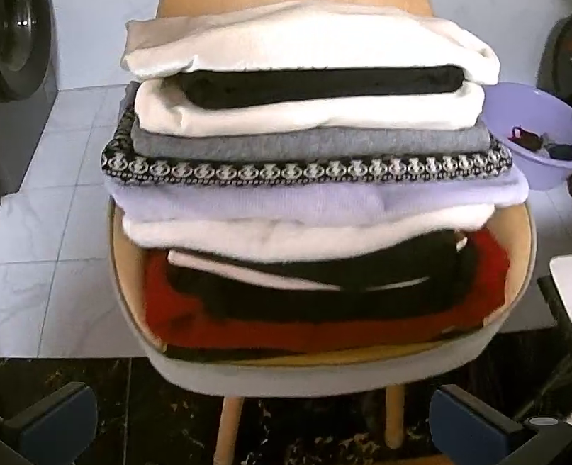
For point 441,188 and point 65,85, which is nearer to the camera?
point 441,188

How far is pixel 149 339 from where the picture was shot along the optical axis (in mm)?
565

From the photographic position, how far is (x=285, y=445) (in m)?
0.940

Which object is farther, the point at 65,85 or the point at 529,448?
the point at 65,85

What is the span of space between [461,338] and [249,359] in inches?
10.18

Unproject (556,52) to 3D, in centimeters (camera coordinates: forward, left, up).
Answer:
(172.9, -101.4, 68.6)

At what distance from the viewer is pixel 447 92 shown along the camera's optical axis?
1.765 feet

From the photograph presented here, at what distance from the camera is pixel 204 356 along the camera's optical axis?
0.590 m

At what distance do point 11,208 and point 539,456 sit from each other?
1505mm

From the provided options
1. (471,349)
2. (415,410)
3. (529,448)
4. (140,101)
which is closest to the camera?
(529,448)

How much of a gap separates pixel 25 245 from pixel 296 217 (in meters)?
0.990

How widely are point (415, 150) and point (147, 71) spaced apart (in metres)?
0.286

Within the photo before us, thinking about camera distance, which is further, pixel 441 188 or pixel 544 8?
pixel 544 8

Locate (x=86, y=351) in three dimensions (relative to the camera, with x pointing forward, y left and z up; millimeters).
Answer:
(1070, 429, -253)

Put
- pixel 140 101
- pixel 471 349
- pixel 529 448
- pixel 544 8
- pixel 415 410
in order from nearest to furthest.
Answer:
1. pixel 529 448
2. pixel 140 101
3. pixel 471 349
4. pixel 415 410
5. pixel 544 8

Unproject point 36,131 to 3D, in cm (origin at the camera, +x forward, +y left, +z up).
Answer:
(151.4, 77.4, 32.6)

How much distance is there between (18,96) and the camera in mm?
1286

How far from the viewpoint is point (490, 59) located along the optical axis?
0.539 metres

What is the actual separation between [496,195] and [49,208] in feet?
3.857

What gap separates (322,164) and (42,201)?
3.610 feet

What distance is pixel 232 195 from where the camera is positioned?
20.51 inches

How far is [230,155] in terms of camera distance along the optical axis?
1.700ft

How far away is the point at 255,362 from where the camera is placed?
1.960 ft
